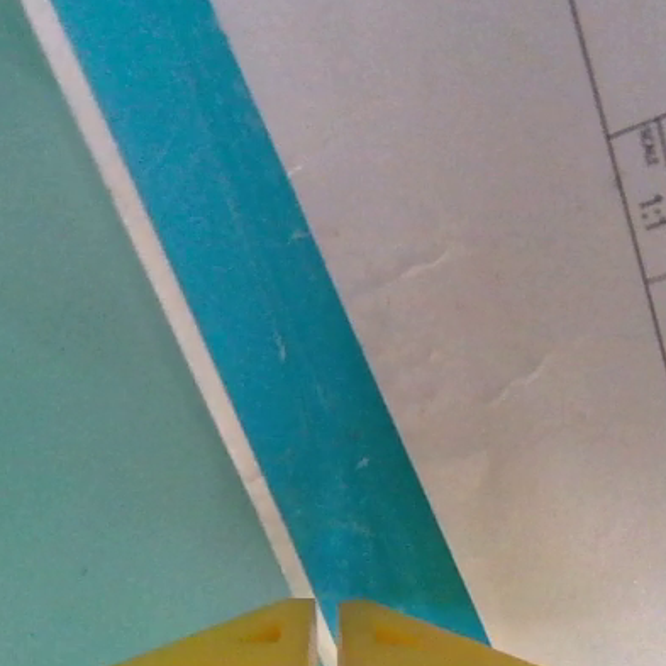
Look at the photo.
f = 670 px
L/R offset to the blue strip at (149,44) from the tips? Roughly is fine.
=> left 21 mm
How far must the jaws travel forward to reach the level of the blue strip at (149,44)? Roughly is fine.
=> 18 mm
Robot, how far up or down in your own frame do you need to shift to line up with the blue strip at (149,44)? Roughly is fine.
=> up 74 mm
